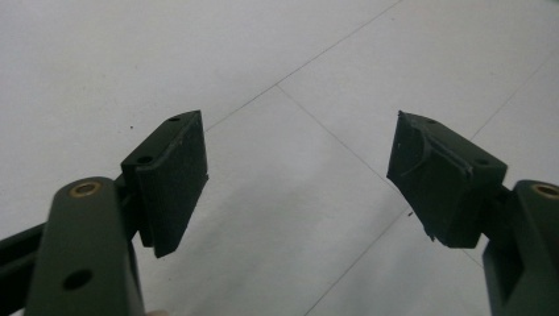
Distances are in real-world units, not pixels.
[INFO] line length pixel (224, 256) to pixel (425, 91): 13.6 centimeters
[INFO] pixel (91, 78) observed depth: 16.2 centimeters
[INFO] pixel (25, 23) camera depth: 18.2 centimeters
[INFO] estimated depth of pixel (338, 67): 16.7 centimeters
